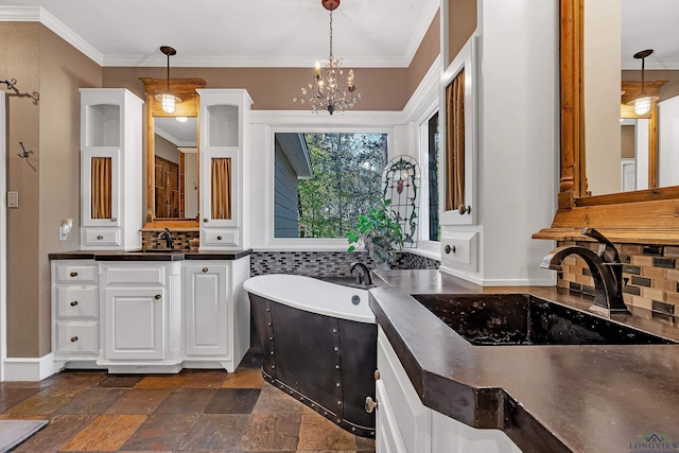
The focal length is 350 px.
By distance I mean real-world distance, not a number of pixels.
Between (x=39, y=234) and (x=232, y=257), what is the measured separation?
4.84ft

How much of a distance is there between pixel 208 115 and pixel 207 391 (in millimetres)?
2416

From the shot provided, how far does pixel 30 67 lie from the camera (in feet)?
9.02

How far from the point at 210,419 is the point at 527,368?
2188mm

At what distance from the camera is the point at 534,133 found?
139 cm

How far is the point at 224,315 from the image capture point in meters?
2.92

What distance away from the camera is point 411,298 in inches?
43.6

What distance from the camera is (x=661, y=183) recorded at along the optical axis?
3.02 ft

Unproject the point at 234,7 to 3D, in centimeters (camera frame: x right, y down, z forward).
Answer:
(-79, -166, 270)

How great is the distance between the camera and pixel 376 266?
132 inches

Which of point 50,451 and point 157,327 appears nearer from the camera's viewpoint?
point 50,451

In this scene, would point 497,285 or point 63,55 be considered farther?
point 63,55

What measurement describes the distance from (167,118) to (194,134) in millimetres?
327

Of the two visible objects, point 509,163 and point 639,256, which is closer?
point 639,256

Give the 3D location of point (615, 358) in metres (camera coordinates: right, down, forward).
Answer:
(0.47, 0.22, 0.60)

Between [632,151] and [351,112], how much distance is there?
9.05 feet

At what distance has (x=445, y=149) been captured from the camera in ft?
6.07

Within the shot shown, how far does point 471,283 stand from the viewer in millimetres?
1444

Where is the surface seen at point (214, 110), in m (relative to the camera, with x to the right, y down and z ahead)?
(-1.21, -1.12, 3.44)

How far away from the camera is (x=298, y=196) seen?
146 inches

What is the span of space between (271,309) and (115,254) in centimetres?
142

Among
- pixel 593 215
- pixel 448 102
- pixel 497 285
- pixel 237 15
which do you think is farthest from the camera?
pixel 237 15

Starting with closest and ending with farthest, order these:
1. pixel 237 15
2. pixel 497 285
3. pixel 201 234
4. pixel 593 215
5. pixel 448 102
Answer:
pixel 593 215
pixel 497 285
pixel 448 102
pixel 237 15
pixel 201 234
